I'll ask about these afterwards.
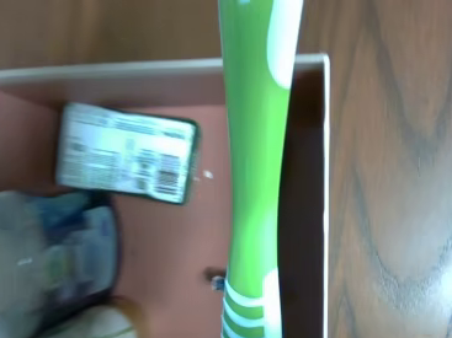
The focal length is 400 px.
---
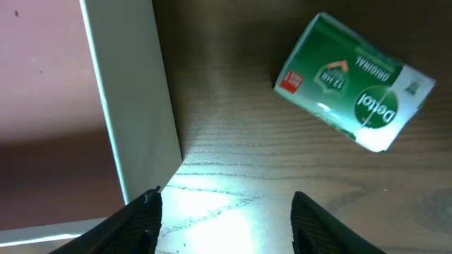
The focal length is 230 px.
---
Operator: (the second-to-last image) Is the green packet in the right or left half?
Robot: left
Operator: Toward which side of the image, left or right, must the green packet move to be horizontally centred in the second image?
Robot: left
